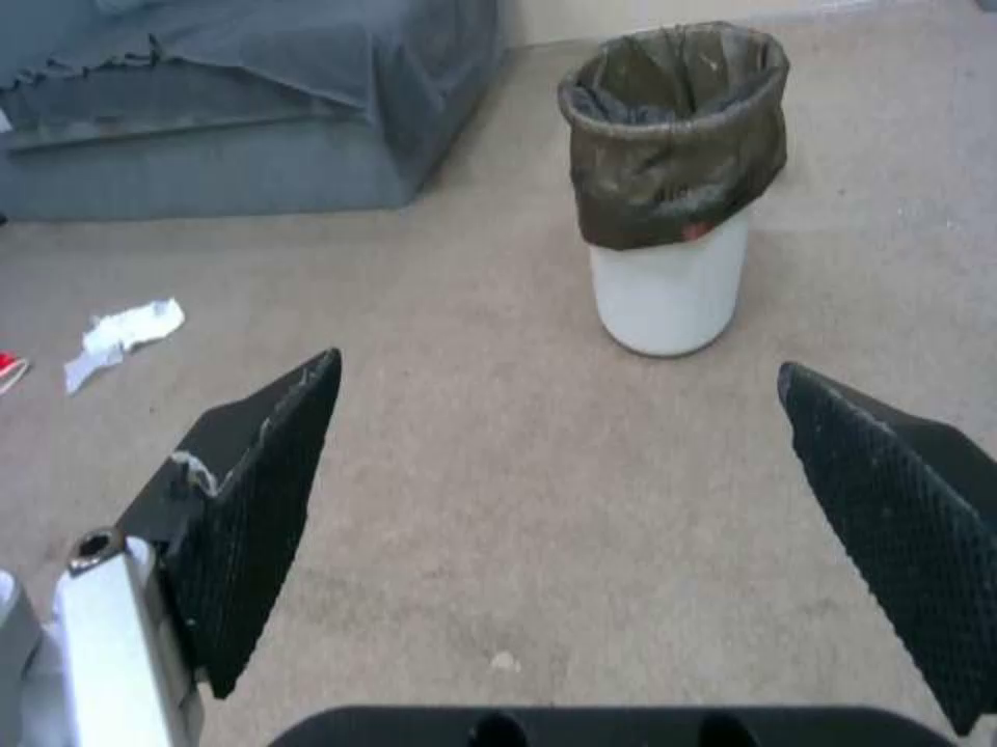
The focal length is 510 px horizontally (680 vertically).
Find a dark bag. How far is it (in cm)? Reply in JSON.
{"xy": [676, 157], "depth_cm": 52.2}
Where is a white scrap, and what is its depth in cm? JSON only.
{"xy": [115, 335], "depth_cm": 100.9}
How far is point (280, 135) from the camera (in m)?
1.085
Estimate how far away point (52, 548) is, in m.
0.692
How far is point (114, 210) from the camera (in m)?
1.364
